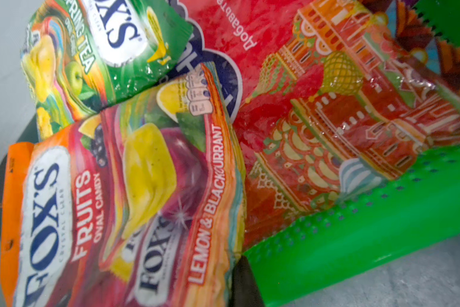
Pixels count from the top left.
The axial distance from the jaws to the red bag at (336, 103) is five centimetres.
The lateral offset of the red bag at (336, 103) from the gripper fingertips is six centimetres to the right.
The up/down move of the end effector in its own frame that lines it up with the red bag at (336, 103) is six centimetres up.
